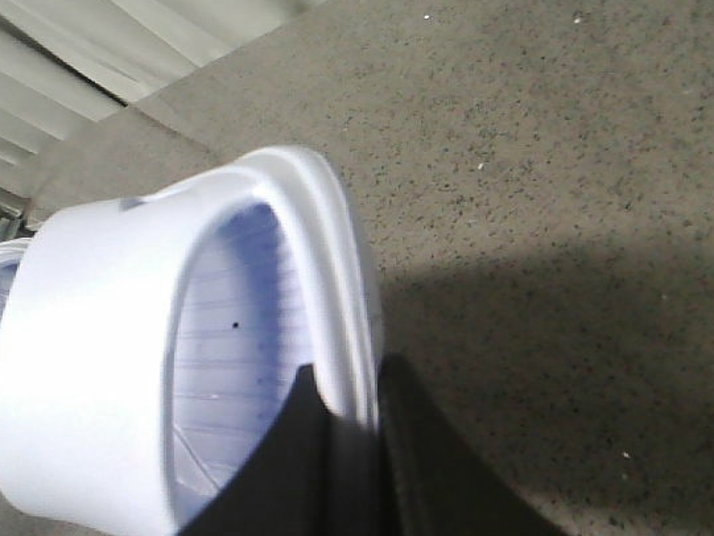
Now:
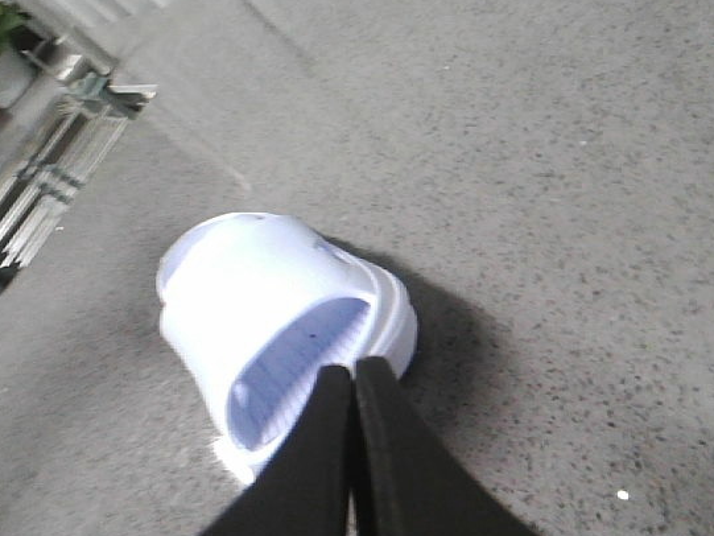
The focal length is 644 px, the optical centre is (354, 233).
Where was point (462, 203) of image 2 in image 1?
[390, 246]
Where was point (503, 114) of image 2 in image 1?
[405, 157]
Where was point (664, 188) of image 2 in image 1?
[557, 186]
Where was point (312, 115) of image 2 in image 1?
hidden
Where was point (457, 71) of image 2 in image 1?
[356, 131]
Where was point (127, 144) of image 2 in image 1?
hidden
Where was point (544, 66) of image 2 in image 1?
[430, 108]
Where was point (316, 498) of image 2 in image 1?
on the gripper
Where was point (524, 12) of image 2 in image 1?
[401, 66]
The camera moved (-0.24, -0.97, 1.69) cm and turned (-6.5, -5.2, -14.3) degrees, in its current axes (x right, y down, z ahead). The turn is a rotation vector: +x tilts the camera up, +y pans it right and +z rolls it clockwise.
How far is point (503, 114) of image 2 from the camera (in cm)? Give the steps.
Match in image 1: (405, 157)
Lens distortion: small
Without the rotation = (405, 157) rotated by (6.5, 5.2, 14.3) degrees = (493, 104)
Parallax in x = 493 - 503 = -10 px
Pixels from centre = 493 - 354 = 139 px
Depth = (focal length * move right - pixels from centre * move ahead) / parallax = (644 * (-0.24) - 139 * 1.69) / (-10) = (-154.56 - 234.91) / (-10) = -389.47 / (-10) = 38.9 cm
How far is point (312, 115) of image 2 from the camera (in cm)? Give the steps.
Match in image 1: hidden, so can't triangulate
Depth by eye ~ 54.8 cm
